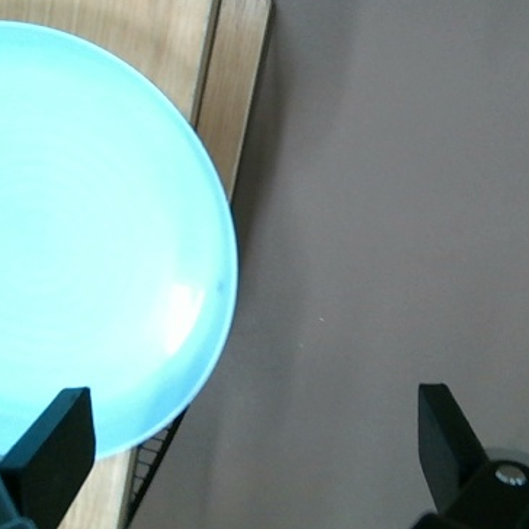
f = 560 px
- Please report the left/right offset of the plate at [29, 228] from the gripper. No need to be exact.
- 10 cm to the left
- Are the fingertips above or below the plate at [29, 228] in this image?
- below
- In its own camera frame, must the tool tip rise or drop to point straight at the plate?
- up
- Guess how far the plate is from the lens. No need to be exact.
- 23 cm
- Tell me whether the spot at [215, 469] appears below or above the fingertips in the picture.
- below
